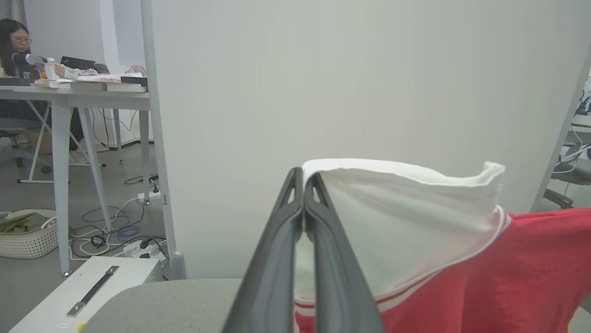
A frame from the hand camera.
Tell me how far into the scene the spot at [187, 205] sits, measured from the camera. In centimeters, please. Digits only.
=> 71.2
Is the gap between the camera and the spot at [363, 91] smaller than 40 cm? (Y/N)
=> N
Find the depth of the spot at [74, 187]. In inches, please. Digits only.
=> 68.2
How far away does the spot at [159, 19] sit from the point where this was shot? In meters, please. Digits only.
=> 0.524
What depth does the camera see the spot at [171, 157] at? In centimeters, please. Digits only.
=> 66.5
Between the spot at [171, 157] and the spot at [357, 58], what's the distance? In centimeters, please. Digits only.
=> 59.1
